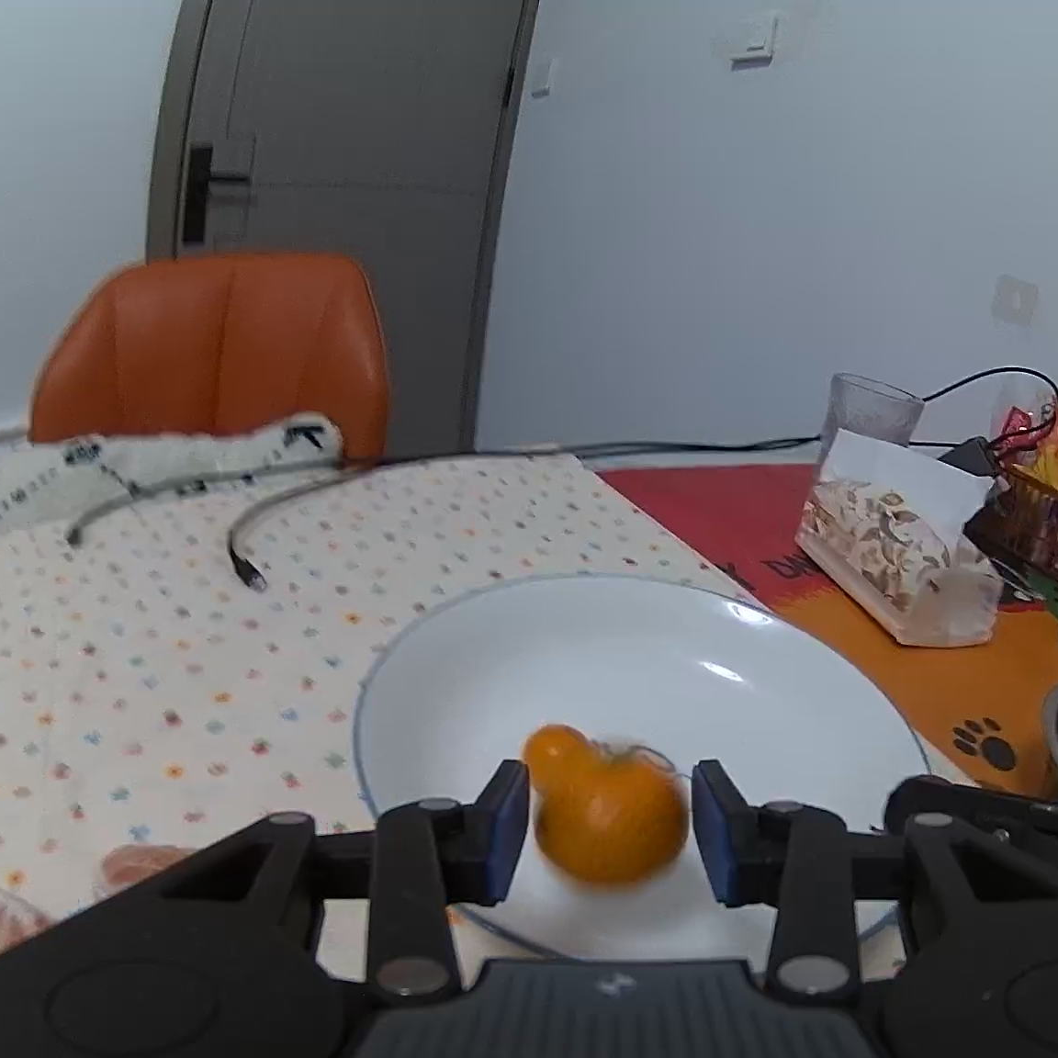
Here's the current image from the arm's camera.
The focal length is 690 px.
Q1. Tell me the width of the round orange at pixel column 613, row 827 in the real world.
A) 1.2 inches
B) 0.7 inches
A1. A) 1.2 inches

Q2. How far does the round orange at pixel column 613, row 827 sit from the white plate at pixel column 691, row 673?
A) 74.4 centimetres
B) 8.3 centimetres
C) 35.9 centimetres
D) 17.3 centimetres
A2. D) 17.3 centimetres

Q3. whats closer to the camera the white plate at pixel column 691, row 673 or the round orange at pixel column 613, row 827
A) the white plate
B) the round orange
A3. B) the round orange

